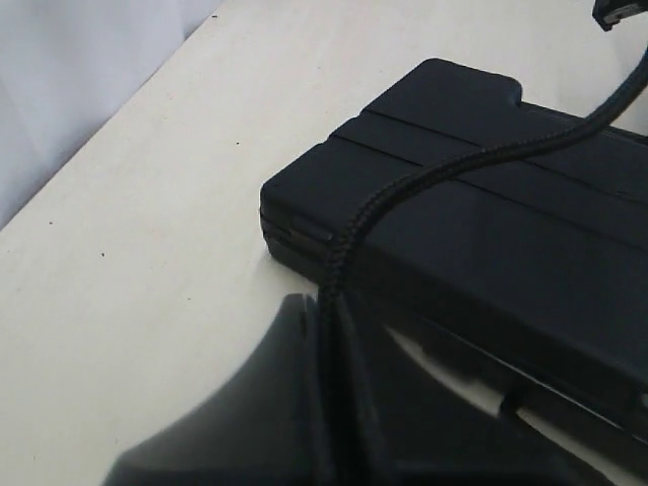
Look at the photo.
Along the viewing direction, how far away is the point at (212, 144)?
417 millimetres
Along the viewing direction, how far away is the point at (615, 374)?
197 millimetres
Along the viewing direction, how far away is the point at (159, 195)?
370 millimetres
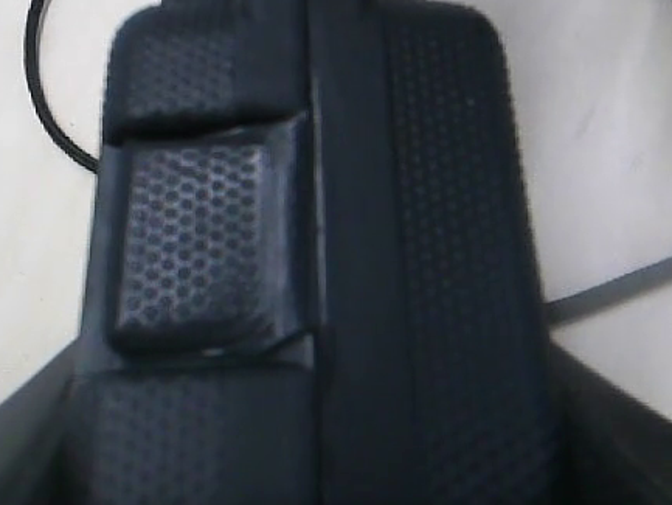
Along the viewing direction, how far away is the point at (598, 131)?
292 millimetres
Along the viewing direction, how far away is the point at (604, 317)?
272 millimetres
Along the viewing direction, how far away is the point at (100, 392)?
93 millimetres
